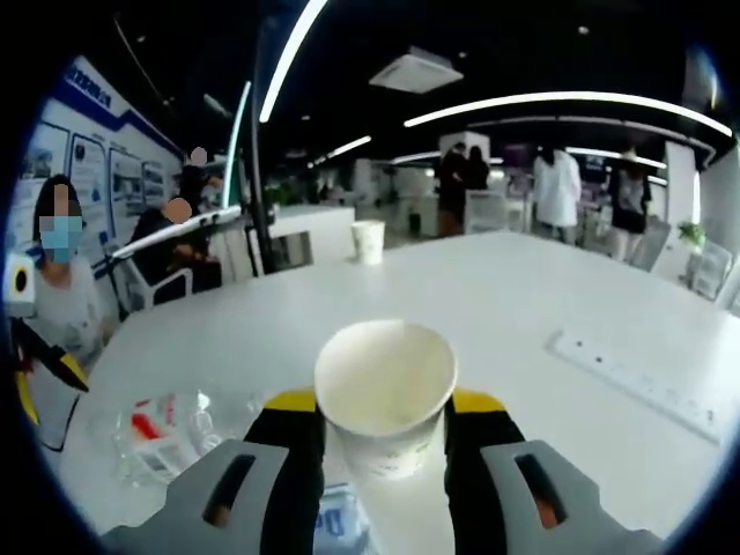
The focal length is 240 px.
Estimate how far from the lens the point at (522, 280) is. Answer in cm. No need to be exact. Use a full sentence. The point at (522, 280) lies at roughly 39cm from the camera.
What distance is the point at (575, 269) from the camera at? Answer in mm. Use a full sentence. The distance between the lens and the point at (575, 269) is 428mm.
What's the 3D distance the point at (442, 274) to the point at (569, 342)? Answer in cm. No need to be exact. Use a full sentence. A string stretched from the point at (442, 274) to the point at (569, 342) would measure 26cm.
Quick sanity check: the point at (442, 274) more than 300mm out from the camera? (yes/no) Yes
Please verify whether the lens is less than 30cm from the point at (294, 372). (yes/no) Yes
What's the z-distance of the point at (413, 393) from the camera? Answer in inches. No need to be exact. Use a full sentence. The point at (413, 393) lies at roughly 4in from the camera.
